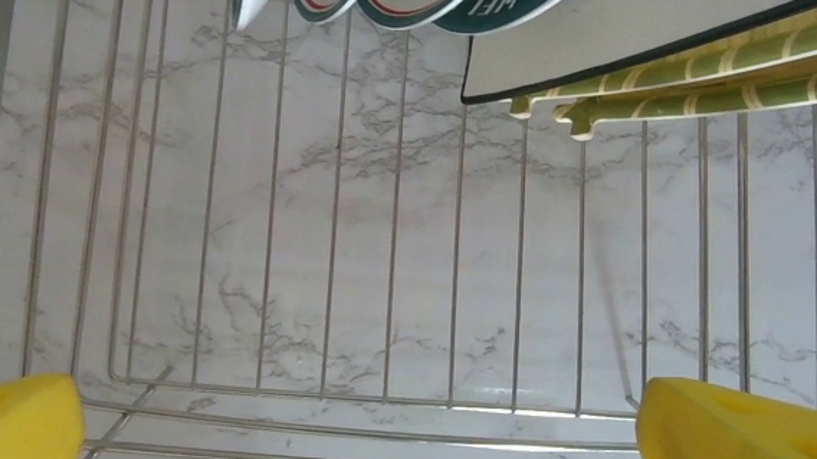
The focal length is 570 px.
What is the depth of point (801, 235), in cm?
29.6
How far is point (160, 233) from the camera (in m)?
0.29
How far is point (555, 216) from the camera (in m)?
0.30
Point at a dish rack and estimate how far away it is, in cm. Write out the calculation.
Pixel: (453, 425)
Edges: (40, 161), (749, 168)
Size in the image = √((749 − 40)² + (168 − 161)²) = 709 px
Physical size ≈ 36.9 cm
Distance = focal length × physical size / size in the image = 570 × 36.9 / 709 = 29.7 cm
